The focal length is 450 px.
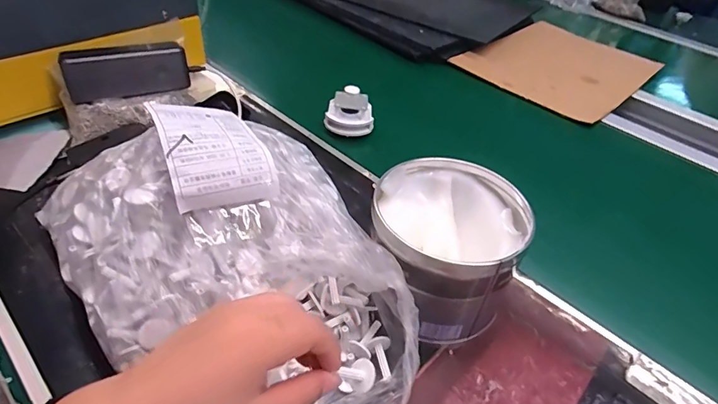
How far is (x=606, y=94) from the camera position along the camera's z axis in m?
0.780

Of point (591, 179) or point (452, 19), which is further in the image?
point (452, 19)

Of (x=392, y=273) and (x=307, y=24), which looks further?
(x=307, y=24)

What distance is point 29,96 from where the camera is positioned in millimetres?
526

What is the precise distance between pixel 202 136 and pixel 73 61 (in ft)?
0.911

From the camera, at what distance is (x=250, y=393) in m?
0.225

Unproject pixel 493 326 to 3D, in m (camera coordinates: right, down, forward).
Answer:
(0.118, 0.109, 0.392)

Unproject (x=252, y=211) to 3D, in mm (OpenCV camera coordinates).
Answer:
(-79, 7, 333)

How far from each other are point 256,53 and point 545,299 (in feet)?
3.379

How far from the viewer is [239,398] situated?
0.728ft

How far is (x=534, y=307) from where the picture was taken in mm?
416

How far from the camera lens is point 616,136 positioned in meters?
0.711

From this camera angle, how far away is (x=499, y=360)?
0.369 metres

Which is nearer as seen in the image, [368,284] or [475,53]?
[368,284]

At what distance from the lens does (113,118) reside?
0.499m

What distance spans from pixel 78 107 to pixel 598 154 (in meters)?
0.745

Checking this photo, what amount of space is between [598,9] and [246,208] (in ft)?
4.003

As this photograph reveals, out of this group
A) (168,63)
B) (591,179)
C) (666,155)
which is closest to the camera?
(168,63)

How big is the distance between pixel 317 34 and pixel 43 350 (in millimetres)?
927

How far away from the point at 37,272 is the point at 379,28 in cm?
72.6

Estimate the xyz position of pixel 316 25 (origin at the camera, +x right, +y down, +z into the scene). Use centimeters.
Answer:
(-10.4, -43.1, 109.3)

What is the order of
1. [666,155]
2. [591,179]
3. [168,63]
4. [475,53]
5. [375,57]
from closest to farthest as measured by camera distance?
[168,63]
[666,155]
[591,179]
[475,53]
[375,57]

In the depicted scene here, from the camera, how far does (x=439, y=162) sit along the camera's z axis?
40.5 cm
